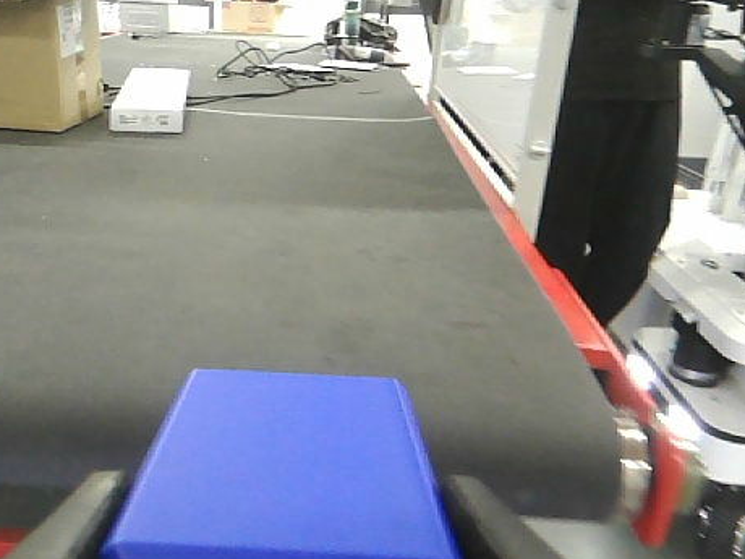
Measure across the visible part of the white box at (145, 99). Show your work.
True size ≈ 14.1 cm
Opposite edges: (115, 98), (184, 101)
Size in pixels = √((184 - 115)² + (101 - 98)²) = 69 px
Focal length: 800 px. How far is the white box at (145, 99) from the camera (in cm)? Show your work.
Distance from the camera = focal length × true size / size in pixels = 800 × 14.1 / 69 = 163.5 cm
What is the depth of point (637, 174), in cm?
192.9
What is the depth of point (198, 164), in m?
1.36
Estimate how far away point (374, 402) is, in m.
0.14
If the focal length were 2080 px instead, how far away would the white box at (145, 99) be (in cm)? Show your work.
Distance from the camera = focal length × true size / size in pixels = 2080 × 14.1 / 69 = 425.0 cm
